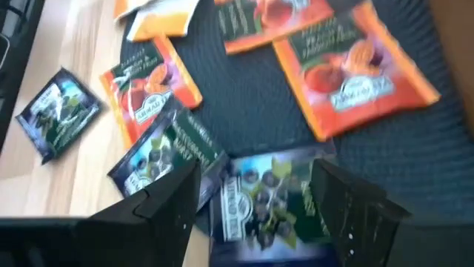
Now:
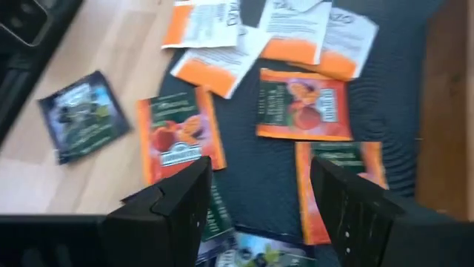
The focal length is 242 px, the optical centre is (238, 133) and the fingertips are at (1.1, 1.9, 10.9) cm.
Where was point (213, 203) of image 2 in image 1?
[198, 138]
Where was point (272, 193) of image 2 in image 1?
[264, 105]
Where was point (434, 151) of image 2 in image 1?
out of view
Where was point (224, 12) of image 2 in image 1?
out of view
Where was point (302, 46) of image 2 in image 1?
out of view
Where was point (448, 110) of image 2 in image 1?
out of view
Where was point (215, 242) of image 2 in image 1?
[210, 178]
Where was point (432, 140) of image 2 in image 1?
out of view
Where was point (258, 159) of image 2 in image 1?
[236, 79]
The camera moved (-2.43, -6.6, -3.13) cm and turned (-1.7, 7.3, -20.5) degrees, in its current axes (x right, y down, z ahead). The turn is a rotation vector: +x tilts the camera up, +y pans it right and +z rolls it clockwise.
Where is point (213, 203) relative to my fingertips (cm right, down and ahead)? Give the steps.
Same point in image 1: (198, 138)
Lens distortion: small
Corrected for the turn = (198, 138) rotated by (1.7, -7.3, 20.5) degrees = (168, 111)
Shift in y = 111 - 203 = -92 px
Pixels from centre = 111 - 133 = -22 px
Depth = (focal length * move down - pixels from centre * move ahead) / shift = (242 * (-6.6) - (-22) * (-3.13)) / (-92) = (-1597.2 - 68.86) / (-92) = -1666.06 / (-92) = 18.1 cm
Right of the camera = (x - centre x) * depth / focal length = (213 - 238) * 18.1 / 242 = -1.9 cm
Down from the camera = (y - centre y) * depth / focal length = (203 - 133) * 18.1 / 242 = 5.2 cm
From the fingertips = (right, down, depth) - fingertips = (-1.9, 5.2, 18.1) - (1.1, 1.9, 10.9) = (-3.0, 3.3, 7.2) cm
Is that point where the fingertips would close? no
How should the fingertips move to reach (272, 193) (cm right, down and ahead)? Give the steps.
Same point in image 1: (264, 105)
Lens distortion: small
Corrected for the turn = (264, 105) rotated by (1.7, -7.3, 20.5) degrees = (243, 103)
Shift in y = 103 - 193 = -90 px
Pixels from centre = 103 - 133 = -30 px
Depth = (focal length * move down - pixels from centre * move ahead) / shift = (242 * (-6.6) - (-30) * (-3.13)) / (-90) = (-1597.2 - 93.9) / (-90) = -1691.1 / (-90) = 18.8 cm
Right of the camera = (x - centre x) * depth / focal length = (272 - 238) * 18.8 / 242 = 2.6 cm
Down from the camera = (y - centre y) * depth / focal length = (193 - 133) * 18.8 / 242 = 4.7 cm
From the fingertips = (right, down, depth) - fingertips = (2.6, 4.7, 18.8) - (1.1, 1.9, 10.9) = (1.5, 2.8, 7.9) cm
Is that point where the fingertips would close? no
